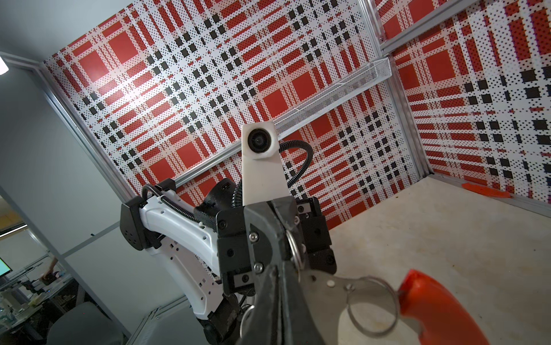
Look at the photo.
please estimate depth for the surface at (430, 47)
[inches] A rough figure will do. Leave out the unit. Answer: 21
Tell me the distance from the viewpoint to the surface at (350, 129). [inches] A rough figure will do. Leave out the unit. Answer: 29
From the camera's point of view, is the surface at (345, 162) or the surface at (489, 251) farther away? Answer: surface at (345, 162)
